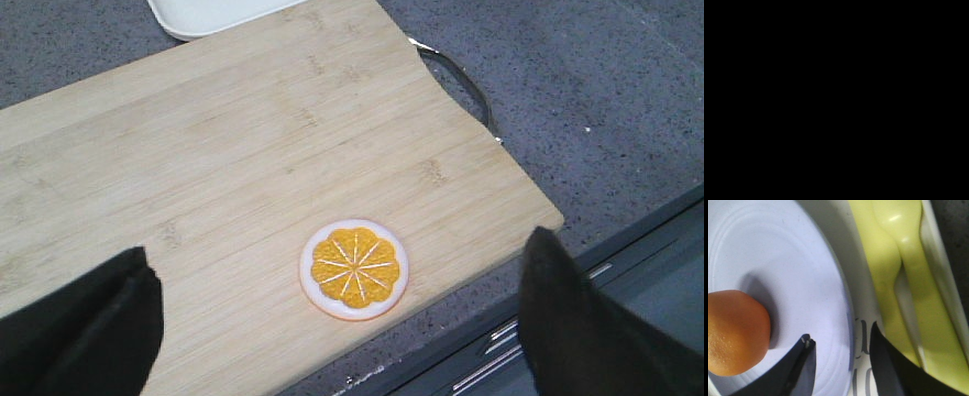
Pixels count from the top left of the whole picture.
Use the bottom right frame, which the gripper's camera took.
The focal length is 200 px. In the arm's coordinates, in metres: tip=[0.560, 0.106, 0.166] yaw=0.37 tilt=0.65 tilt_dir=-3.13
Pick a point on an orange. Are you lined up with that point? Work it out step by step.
Orange: at (735, 333)
Going straight down, the gripper lands at: (869, 331)
Offset right in the image ~ -0.089 m
Offset up in the image ~ -0.002 m
Image right, in the arm's axes = (cos(yaw), sin(yaw)) = (cos(0.37), sin(0.37)) = (0.932, 0.362)
Image up, in the arm's axes = (-sin(yaw), cos(yaw)) = (-0.362, 0.932)
Move = offset right * image right + offset up * image up = -0.089 * (0.932, 0.362) + (-0.002) * (-0.362, 0.932) = (-0.082, -0.034) m
Goal = tip + move = (0.560, 0.106) + (-0.082, -0.034) = (0.478, 0.072) m
Distance to move = sqrt((-0.082)**2 + (-0.034)**2) = 0.089 m
Lined up (within 0.02 m)? 0.089 >= 0.02, so no
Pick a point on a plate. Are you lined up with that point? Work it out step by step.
Plate: at (801, 281)
Going straight down, the gripper lands at: (869, 331)
Offset right in the image ~ -0.062 m
Offset up in the image ~ 0.035 m
Image right, in the arm's axes = (cos(yaw), sin(yaw)) = (cos(0.37), sin(0.37)) = (0.932, 0.362)
Image up, in the arm's axes = (-sin(yaw), cos(yaw)) = (-0.362, 0.932)
Move = offset right * image right + offset up * image up = -0.062 * (0.932, 0.362) + 0.035 * (-0.362, 0.932) = (-0.070, 0.010) m
Goal = tip + move = (0.560, 0.106) + (-0.070, 0.010) = (0.490, 0.116) m
Distance to move = sqrt((-0.070)**2 + 0.010**2) = 0.071 m
Lined up (within 0.02 m)? 0.071 >= 0.02, so no
